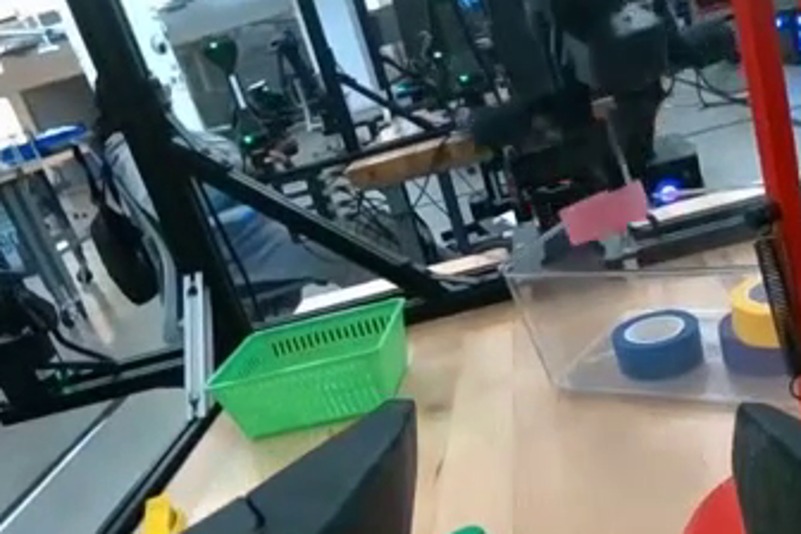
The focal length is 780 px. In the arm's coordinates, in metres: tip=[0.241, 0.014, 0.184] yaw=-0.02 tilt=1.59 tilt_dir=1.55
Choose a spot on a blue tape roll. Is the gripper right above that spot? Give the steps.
Blue tape roll: at (659, 339)
Where the gripper would land: below the picture
Gap right in the picture ≈ 0.044 m
Gap up in the picture ≈ 0.360 m
Picture right, in the arm's axes = (cos(yaw), sin(yaw)) = (cos(-0.02), sin(-0.02)) = (1.000, -0.020)
Picture up, in the arm's axes = (-sin(yaw), cos(yaw)) = (0.020, 1.000)
Move = gap right × picture right + gap up × picture up = 0.044 × (1.000, -0.020) + 0.360 × (0.020, 1.000) = (0.051, 0.359) m
Target = tip + move = (0.241, 0.014) + (0.051, 0.359) = (0.292, 0.373) m
Distance to move = √(0.051² + 0.359²) = 0.363 m
Lined up (within 0.02 m)? 0.363 ≥ 0.02, so no
